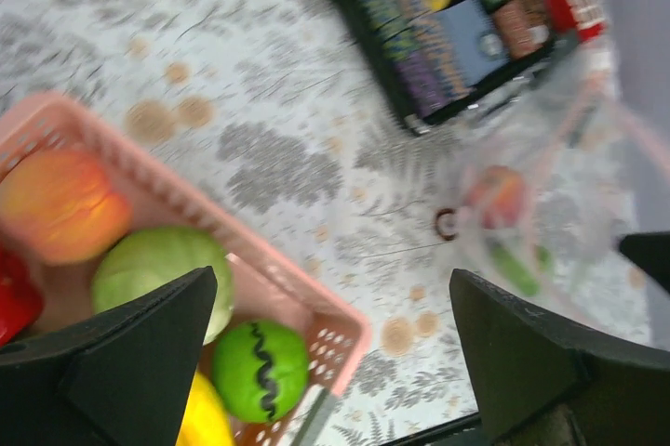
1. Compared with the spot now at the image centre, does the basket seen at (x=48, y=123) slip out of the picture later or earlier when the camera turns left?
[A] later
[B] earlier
[A] later
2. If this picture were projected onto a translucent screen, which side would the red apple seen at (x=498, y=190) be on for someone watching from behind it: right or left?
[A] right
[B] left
[B] left
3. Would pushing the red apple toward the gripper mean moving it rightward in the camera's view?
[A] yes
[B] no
[B] no
